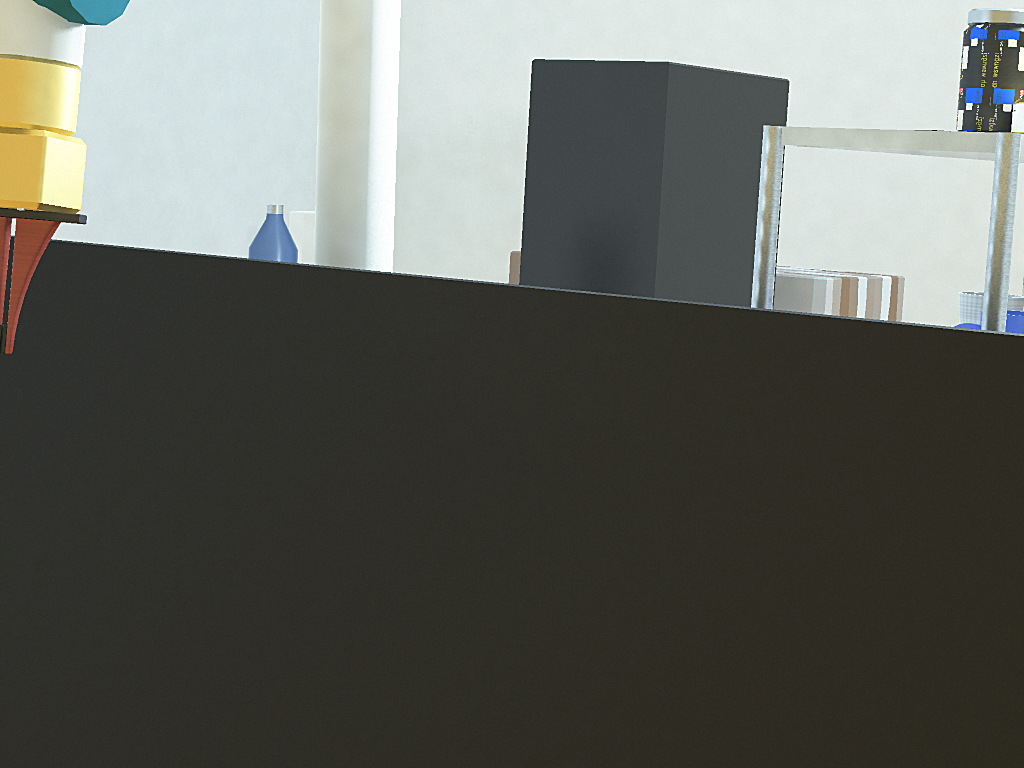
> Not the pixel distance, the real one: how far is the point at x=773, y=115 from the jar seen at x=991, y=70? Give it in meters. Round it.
2.3
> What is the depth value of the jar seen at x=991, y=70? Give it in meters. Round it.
1.9
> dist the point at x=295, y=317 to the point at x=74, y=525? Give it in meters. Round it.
0.3
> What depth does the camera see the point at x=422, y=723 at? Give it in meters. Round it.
1.5
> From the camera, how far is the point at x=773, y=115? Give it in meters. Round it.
4.1
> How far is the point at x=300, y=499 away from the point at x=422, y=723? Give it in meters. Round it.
0.2
